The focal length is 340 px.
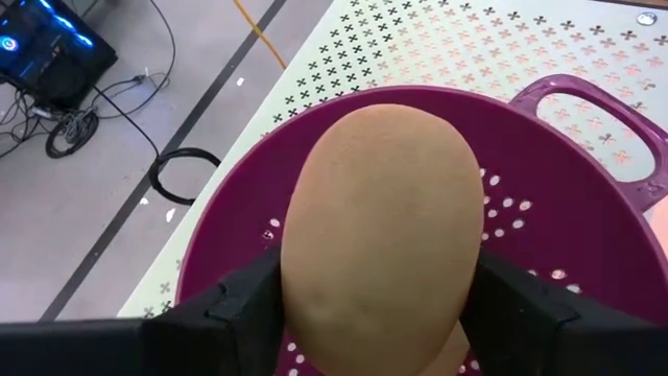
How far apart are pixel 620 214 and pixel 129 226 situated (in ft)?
5.587

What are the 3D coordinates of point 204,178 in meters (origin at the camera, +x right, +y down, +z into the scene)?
(-0.577, -0.058, 1.465)

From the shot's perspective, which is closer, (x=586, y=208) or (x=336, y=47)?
(x=586, y=208)

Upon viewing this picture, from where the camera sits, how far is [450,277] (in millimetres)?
78

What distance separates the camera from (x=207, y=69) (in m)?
1.737

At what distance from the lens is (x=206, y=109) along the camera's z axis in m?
1.631

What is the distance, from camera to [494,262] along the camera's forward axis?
0.279 ft

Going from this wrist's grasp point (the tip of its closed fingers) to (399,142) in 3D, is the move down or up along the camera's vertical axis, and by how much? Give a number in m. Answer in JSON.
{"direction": "up", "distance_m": 0.030}

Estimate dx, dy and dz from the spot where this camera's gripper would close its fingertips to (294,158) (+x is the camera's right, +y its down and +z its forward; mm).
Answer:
(-28, -33, 36)

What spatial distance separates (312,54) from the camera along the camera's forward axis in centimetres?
24.5

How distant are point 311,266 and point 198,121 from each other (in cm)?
170.0

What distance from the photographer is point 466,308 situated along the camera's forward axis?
0.296ft

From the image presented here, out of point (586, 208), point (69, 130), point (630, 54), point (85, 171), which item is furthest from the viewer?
point (69, 130)

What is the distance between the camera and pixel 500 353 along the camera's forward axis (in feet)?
0.248

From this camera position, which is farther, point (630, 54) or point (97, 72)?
point (97, 72)

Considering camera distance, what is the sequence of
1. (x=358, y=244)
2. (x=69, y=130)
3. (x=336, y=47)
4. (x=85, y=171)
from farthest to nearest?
1. (x=69, y=130)
2. (x=85, y=171)
3. (x=336, y=47)
4. (x=358, y=244)

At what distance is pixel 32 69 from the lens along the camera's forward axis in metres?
1.758

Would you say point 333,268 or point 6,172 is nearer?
point 333,268

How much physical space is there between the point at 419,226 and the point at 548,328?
30mm

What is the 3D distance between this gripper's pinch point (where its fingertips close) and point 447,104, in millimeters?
64

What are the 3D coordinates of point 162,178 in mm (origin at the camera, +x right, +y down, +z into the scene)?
(-790, -60, 1521)

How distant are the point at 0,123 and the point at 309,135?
270.5cm

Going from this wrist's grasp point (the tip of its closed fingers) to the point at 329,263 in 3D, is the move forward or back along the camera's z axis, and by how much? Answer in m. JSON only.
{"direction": "back", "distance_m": 0.031}

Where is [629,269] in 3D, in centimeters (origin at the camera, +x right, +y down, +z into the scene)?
(8.6, 2.3, 9.8)

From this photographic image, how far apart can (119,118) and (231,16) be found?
0.813 metres

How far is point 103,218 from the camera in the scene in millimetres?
1527

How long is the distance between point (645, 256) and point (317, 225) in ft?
0.303
